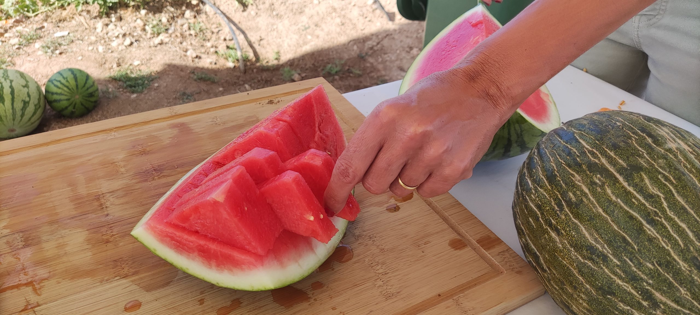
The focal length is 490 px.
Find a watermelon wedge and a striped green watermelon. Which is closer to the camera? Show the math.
Watermelon wedge: pixel (255, 203), depth: about 50.7 cm
Striped green watermelon: pixel (455, 52), depth: about 68.3 cm
Compare the depths: 50.7 < 68.3
Closer: watermelon wedge
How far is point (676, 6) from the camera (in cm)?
73.2
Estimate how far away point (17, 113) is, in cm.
100.3
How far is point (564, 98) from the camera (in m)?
0.822
